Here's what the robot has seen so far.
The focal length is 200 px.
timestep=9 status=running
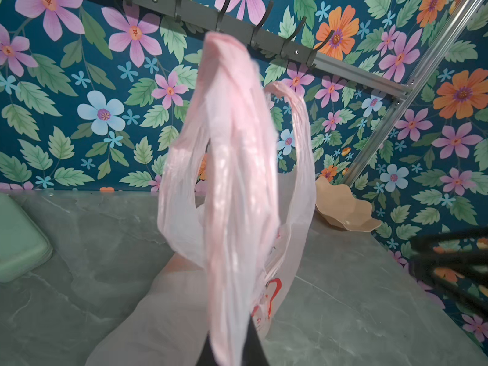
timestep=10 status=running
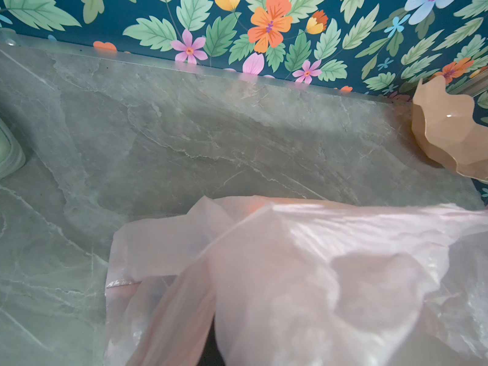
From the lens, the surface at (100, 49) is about 12.3 inches away.
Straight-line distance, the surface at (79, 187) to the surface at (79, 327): 5.4 inches.
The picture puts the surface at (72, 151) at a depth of 9.4 inches.
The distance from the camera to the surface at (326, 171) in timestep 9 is 31.7 inches.
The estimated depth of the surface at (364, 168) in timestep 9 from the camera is 32.3 inches.
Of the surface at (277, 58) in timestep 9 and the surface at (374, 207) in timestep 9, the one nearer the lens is the surface at (277, 58) in timestep 9.
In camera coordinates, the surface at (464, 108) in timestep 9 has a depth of 23.1 inches.
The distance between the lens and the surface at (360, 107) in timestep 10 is 18.8 inches.
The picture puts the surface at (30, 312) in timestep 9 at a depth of 11.1 inches.
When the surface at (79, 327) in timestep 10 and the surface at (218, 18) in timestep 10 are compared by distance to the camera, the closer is the surface at (79, 327) in timestep 10.
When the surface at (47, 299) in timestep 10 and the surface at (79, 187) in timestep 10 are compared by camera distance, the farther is the surface at (79, 187) in timestep 10.
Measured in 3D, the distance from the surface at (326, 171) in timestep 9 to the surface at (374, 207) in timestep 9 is 8.4 inches.
